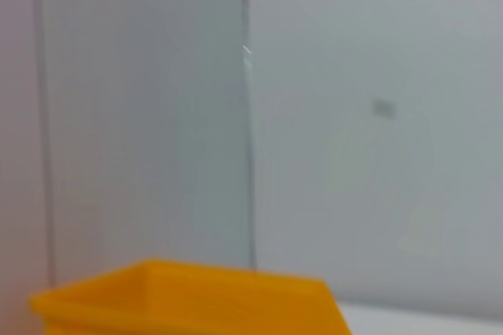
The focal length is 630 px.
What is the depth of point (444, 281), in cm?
85.2
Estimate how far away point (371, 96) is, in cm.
87.5
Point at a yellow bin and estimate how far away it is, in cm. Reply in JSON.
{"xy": [154, 325], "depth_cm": 43.2}
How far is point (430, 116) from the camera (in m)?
0.85
